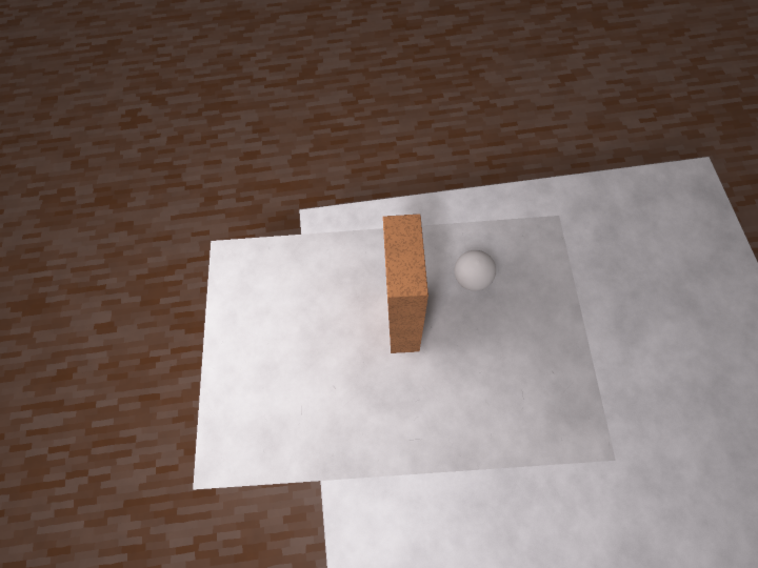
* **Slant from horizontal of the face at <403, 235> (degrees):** 0
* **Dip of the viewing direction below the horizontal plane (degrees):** 68
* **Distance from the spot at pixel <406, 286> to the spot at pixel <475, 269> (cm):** 24
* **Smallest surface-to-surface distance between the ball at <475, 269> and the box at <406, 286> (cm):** 7
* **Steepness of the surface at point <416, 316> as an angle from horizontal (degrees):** 90
